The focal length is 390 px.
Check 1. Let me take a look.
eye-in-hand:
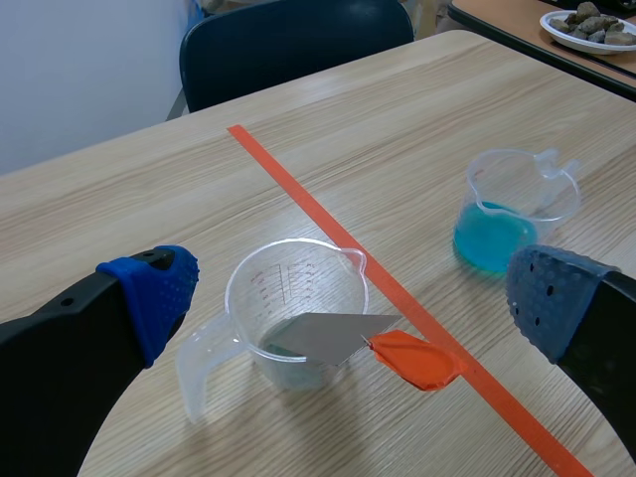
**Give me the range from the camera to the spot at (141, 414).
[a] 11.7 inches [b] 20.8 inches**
a

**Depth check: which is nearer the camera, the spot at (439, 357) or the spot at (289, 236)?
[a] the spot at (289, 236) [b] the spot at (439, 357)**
b

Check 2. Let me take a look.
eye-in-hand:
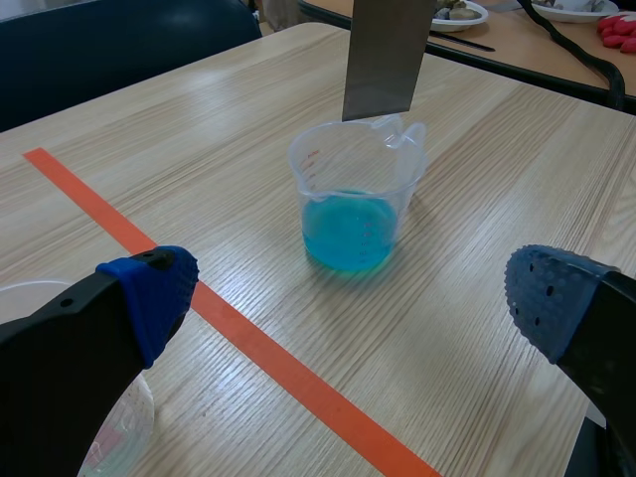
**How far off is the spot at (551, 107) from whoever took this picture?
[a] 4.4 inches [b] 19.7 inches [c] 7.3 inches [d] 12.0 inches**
b

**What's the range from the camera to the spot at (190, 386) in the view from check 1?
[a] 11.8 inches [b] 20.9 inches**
a

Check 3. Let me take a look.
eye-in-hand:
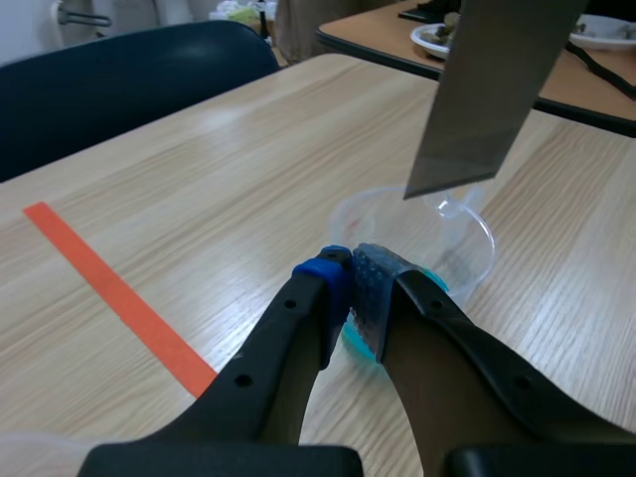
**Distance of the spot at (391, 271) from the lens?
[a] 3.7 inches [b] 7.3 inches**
a

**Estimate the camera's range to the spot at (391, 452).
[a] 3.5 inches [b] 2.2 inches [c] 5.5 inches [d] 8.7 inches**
d

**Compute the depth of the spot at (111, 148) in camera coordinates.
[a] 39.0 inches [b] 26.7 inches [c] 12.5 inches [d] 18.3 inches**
d

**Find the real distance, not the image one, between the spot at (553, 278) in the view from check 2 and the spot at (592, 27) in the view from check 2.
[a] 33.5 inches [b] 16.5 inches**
a

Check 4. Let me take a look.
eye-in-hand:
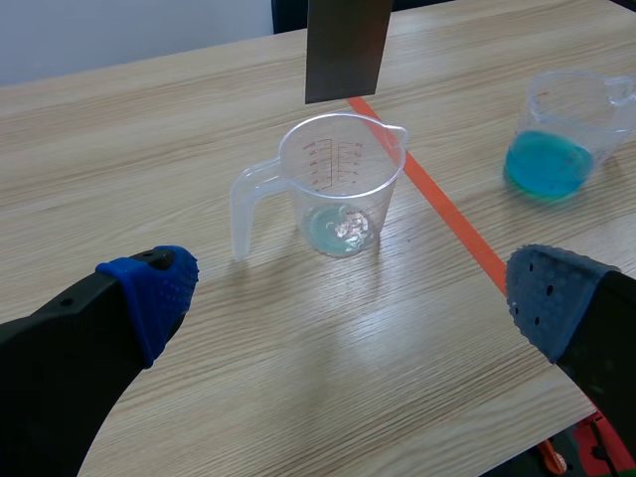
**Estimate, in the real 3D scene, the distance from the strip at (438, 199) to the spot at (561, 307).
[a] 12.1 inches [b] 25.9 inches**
a

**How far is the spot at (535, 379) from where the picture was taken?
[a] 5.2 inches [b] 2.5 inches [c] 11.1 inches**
c

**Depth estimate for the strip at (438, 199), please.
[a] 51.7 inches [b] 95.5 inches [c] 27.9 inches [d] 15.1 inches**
d

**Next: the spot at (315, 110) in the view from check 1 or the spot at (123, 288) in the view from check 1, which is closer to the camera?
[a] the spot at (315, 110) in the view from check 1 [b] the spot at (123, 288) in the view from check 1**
b

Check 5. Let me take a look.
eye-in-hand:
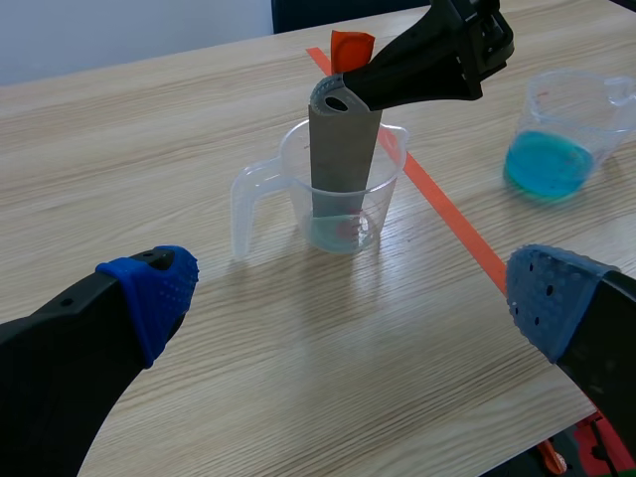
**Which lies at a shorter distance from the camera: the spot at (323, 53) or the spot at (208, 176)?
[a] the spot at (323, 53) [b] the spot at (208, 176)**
b

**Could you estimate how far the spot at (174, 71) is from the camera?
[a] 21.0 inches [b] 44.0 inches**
a

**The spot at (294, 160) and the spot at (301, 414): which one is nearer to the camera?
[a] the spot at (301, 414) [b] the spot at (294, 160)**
a

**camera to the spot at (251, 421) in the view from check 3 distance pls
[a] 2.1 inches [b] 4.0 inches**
a

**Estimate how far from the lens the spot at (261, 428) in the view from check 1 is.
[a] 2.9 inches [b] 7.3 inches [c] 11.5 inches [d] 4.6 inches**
c

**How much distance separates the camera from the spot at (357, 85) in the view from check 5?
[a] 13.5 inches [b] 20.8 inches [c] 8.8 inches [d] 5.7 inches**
c

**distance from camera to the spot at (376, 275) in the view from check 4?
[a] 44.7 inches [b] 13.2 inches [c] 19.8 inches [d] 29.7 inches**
b

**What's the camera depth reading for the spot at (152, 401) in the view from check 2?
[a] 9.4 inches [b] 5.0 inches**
a

